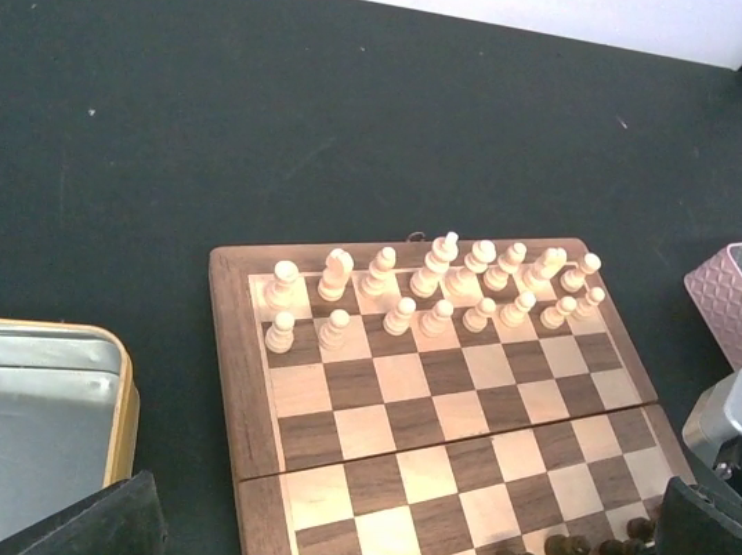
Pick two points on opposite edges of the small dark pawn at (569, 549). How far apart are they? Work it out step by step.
Actual size ≈ 2.4 cm
Edge pixels: (545, 549), (590, 549)
Apparent size = 590 - 545 = 45 px
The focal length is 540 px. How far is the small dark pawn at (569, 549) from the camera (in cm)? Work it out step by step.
Depth = focal length * actual size / apparent size = 540 * 2.4 / 45 = 28.8 cm
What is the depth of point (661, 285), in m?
0.487
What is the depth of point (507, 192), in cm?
48.0
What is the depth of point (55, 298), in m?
0.307
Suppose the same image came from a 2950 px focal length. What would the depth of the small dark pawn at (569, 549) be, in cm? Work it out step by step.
Depth = focal length * actual size / apparent size = 2950 * 2.4 / 45 = 157.3 cm
